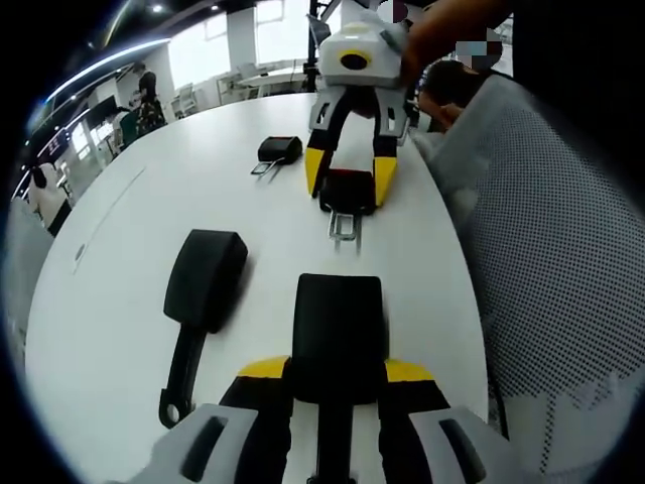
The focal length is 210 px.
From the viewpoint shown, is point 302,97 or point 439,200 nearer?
point 439,200

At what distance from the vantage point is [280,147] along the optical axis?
0.760 feet

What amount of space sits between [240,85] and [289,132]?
412.7 centimetres

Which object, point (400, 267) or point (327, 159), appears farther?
point (327, 159)

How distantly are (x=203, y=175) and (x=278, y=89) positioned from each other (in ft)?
7.483

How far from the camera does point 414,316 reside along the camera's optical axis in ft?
0.459

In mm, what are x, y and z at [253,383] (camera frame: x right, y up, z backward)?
(-34, -53, -75)

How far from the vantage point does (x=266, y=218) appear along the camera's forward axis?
192 millimetres

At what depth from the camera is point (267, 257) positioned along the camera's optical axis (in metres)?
0.167

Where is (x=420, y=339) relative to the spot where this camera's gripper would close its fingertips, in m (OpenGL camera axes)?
(0.056, 0.003, -0.014)

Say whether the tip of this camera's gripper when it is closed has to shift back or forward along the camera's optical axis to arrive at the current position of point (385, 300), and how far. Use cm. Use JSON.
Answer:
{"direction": "forward", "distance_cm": 3.1}

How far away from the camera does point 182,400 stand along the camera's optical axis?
9.3cm

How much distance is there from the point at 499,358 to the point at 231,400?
0.614 ft

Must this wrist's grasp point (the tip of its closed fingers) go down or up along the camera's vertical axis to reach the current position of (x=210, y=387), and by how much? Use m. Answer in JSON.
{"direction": "down", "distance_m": 0.028}

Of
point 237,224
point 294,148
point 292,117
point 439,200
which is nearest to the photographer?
point 237,224

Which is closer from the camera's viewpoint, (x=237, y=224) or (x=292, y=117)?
(x=237, y=224)

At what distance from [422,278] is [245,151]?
0.298 m

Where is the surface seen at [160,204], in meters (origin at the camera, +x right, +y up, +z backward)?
(-0.238, 0.074, -0.216)

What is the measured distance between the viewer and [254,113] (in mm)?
415

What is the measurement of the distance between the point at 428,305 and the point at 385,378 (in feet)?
0.254

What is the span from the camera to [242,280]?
0.154 metres

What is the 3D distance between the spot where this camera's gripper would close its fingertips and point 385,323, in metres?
0.042

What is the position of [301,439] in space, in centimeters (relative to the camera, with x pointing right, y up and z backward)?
(-1.9, -10.7, -9.2)

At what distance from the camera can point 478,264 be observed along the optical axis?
17.5cm

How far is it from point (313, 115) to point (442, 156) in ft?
0.596

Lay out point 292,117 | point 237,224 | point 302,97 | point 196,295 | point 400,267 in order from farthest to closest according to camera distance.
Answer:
point 302,97 > point 292,117 > point 237,224 > point 400,267 > point 196,295

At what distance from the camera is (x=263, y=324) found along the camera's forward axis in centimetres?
13.5
